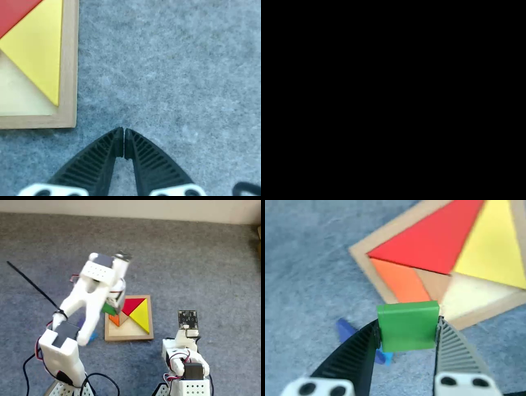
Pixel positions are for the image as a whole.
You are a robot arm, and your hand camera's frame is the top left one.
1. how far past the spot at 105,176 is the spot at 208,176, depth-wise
42 millimeters.
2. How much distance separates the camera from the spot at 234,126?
137 millimeters.
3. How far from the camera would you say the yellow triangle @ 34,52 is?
136 millimeters.
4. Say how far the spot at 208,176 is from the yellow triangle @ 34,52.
154 millimeters.
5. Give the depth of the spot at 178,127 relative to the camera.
137 millimeters.
